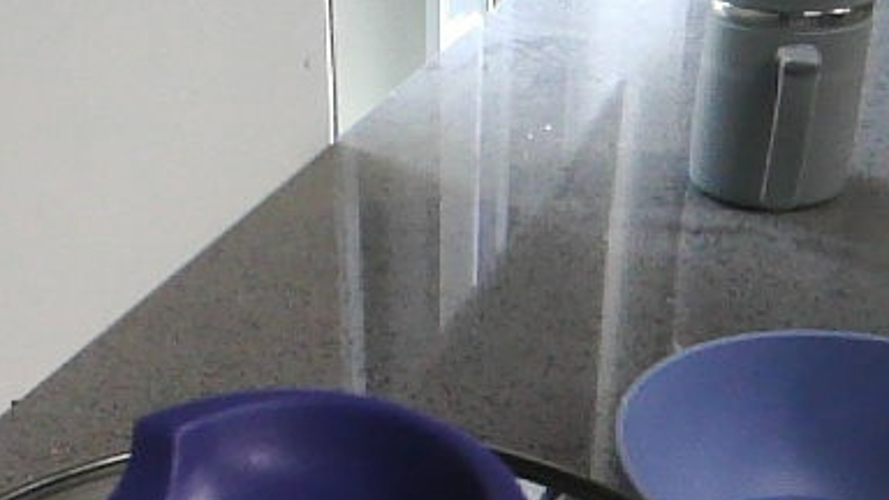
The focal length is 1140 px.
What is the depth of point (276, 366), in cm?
52.4
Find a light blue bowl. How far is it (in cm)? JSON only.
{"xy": [864, 466], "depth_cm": 40.5}
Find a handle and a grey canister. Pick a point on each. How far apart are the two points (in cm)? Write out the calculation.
Handle: pixel (797, 61), depth ≈ 58.9 cm
Grey canister: pixel (776, 103), depth ≈ 60.7 cm
Gap across the image ≈ 1.9 cm
Depth gap = 60.7 - 58.9 = 1.8 cm
Total distance = √(gap across the image² + depth gap²) = √(1.9² + 1.8²) = 2.6 cm
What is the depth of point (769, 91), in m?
0.61
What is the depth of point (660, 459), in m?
0.39
